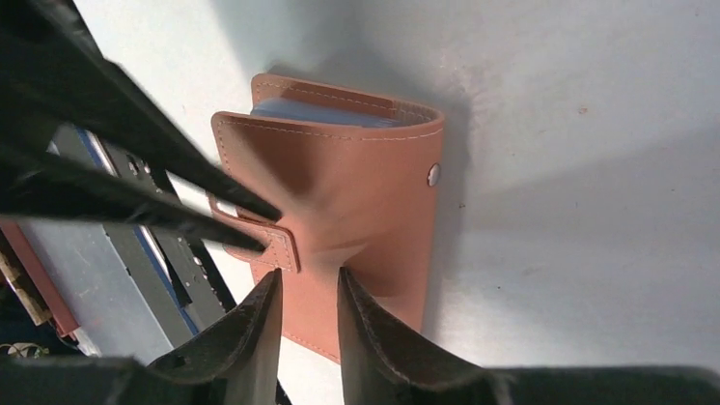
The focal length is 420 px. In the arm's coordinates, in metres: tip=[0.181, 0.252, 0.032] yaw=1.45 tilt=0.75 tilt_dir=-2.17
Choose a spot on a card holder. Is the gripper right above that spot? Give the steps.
Card holder: pixel (346, 176)
Going straight down, the gripper lands at: (315, 275)
Error right in the picture ≈ 0.014 m
Error up in the picture ≈ 0.045 m
Picture right, in the arm's axes = (cos(yaw), sin(yaw)) = (cos(1.45), sin(1.45)) = (0.121, 0.993)
Picture up, in the arm's axes = (-sin(yaw), cos(yaw)) = (-0.993, 0.121)
Move = error right × picture right + error up × picture up = 0.014 × (0.121, 0.993) + 0.045 × (-0.993, 0.121) = (-0.043, 0.019) m
New position = tip + move = (0.181, 0.252) + (-0.043, 0.019) = (0.138, 0.271) m
Length of the move = √((-0.043)² + 0.019²) = 0.047 m
Lined up (within 0.02 m)? 0.047 ≥ 0.02, so no
